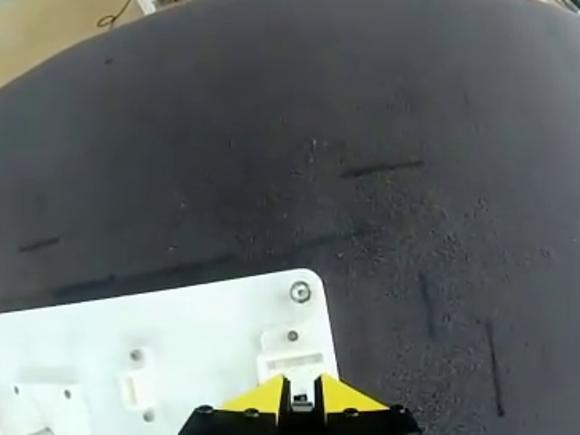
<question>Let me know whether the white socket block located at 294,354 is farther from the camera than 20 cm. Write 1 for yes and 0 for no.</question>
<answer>0</answer>
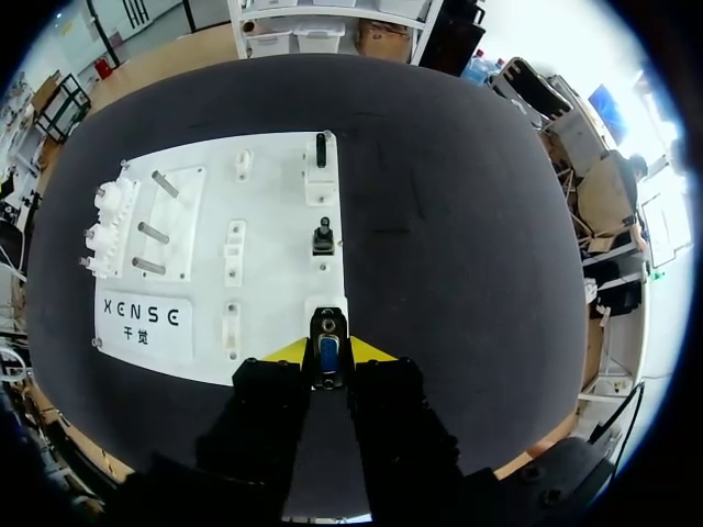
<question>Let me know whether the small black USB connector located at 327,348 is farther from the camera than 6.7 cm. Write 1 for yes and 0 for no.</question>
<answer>1</answer>
